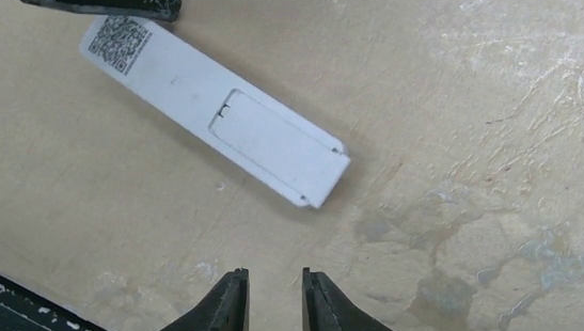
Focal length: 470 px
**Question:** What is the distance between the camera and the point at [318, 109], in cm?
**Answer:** about 23.3 centimeters

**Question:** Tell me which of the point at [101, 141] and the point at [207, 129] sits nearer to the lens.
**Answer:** the point at [207, 129]

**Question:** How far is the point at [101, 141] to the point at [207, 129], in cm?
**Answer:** about 7.6 centimeters

